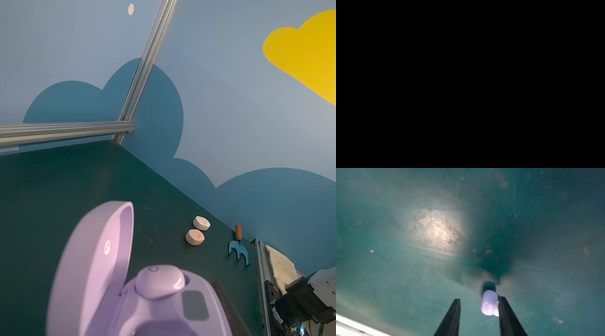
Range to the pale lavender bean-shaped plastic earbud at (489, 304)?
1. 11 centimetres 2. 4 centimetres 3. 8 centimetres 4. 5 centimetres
1
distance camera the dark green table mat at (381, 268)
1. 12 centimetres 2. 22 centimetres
1
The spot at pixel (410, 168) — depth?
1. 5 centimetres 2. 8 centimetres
2
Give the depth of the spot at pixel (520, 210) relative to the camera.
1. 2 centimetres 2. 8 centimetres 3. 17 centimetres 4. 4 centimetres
2
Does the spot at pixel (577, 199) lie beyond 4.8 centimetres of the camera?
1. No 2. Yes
2
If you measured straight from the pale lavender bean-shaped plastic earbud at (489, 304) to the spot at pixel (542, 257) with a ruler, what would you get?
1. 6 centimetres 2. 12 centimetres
1
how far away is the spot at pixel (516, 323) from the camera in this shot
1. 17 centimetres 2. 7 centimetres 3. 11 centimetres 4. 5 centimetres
2
